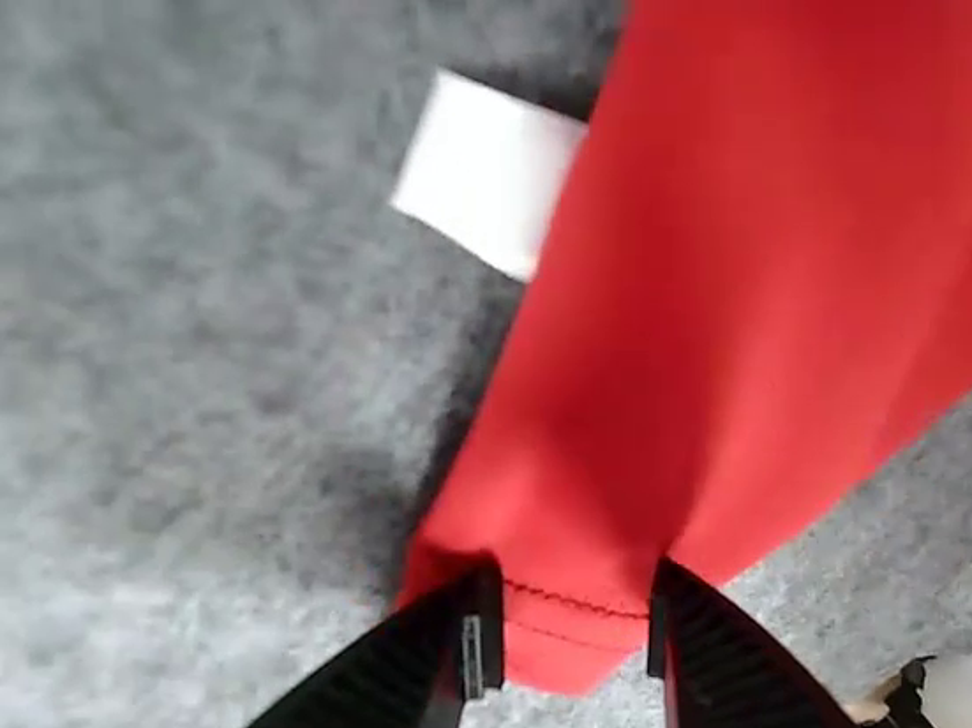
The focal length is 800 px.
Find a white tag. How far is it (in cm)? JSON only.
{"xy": [487, 159], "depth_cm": 9.0}
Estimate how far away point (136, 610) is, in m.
0.113
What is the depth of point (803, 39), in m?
0.094
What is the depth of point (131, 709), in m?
0.126
